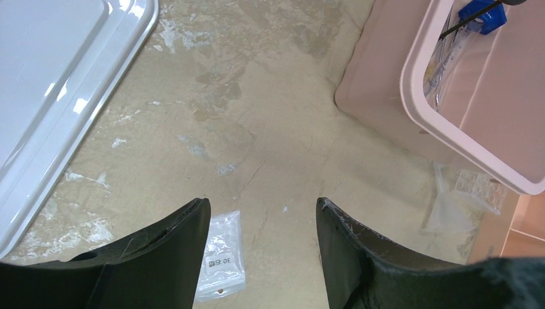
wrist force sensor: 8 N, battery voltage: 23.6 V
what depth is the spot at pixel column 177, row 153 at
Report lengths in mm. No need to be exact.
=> 281 mm
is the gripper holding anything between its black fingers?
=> no, there's nothing held between them.
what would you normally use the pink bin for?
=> storing or holding things
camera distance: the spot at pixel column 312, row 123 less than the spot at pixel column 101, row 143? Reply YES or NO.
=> NO
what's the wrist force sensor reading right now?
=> 8 N
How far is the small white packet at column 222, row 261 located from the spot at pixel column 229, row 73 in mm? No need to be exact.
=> 204 mm
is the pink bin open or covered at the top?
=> open at the top
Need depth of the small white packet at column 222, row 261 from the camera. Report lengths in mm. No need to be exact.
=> 306 mm
